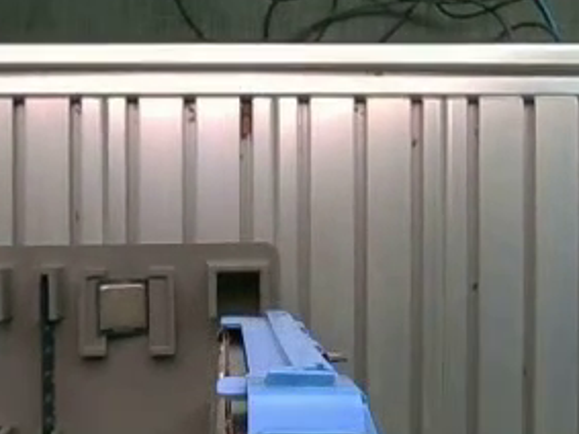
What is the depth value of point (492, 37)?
1455 mm.
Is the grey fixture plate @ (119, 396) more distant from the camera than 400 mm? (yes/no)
Yes.
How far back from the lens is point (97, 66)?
I'd say 565 mm.
